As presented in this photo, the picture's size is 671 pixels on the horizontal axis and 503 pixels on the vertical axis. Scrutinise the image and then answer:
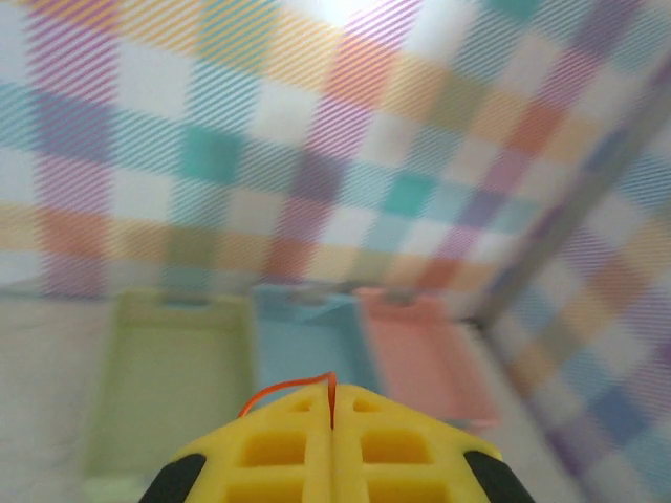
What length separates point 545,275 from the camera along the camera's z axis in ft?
3.042

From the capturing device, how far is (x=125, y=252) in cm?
67.4

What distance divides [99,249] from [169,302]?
140 millimetres

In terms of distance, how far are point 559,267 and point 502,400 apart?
31.5 centimetres

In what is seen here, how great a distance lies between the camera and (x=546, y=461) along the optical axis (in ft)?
2.521

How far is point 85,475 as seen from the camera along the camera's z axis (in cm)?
44.3

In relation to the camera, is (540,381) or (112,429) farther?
(540,381)

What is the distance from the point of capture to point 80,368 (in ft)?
1.964

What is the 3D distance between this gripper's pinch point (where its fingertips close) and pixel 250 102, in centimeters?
54.8

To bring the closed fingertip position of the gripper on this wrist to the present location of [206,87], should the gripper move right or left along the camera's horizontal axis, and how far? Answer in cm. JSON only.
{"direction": "left", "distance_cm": 16.4}

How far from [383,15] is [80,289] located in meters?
0.643

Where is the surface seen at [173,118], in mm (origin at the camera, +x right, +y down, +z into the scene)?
(-213, -183, 558)

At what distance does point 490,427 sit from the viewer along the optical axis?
0.692m

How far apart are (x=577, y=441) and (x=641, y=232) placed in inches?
16.94

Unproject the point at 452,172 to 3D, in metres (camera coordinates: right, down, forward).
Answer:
(0.221, -0.145, 0.741)

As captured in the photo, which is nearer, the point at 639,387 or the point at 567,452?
the point at 639,387

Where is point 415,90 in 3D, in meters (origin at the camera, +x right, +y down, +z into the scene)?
(0.130, -0.245, 0.620)

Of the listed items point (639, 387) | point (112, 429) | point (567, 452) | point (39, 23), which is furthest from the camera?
point (567, 452)

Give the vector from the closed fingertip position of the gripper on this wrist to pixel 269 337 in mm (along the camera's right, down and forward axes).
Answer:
(-110, 121, 665)

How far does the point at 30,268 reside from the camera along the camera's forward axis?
2.126 feet

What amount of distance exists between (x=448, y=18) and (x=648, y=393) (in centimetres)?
71.3

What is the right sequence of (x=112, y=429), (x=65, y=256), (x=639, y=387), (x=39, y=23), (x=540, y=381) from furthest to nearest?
1. (x=540, y=381)
2. (x=639, y=387)
3. (x=65, y=256)
4. (x=112, y=429)
5. (x=39, y=23)

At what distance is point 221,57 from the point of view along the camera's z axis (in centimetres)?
52.3

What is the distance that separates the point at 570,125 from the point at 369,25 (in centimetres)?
43.7

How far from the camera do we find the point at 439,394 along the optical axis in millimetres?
799

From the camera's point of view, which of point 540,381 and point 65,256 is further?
point 540,381

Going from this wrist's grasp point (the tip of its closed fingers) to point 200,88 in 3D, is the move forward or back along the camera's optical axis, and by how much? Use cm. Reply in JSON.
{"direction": "forward", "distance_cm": 44.9}
